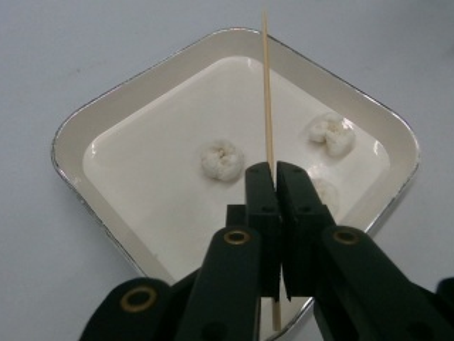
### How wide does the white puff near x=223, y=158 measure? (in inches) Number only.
0.9

